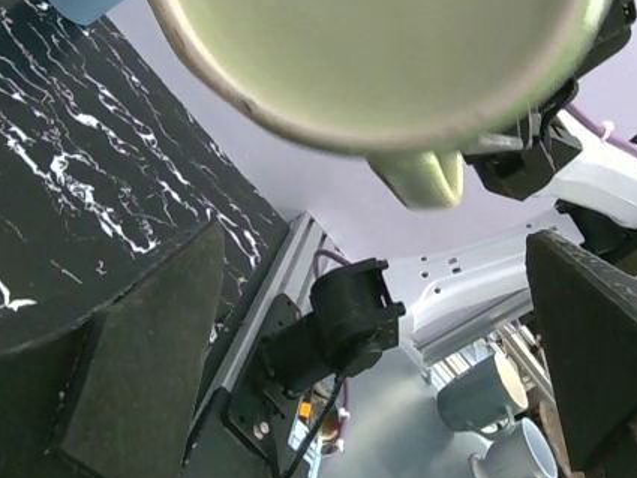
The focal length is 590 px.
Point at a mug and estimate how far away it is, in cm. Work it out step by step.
Location: (483, 397)
Edge pixels: (448, 427), (519, 379)
Size in the image = √((519 - 448)² + (427 - 379)²) = 86 px
Actual size ≈ 12.2 cm
Distance from the camera = focal length × actual size / size in the image = 590 × 12.2 / 86 = 83.7 cm
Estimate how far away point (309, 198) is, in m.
0.865
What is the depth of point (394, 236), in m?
0.885
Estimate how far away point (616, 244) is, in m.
0.539
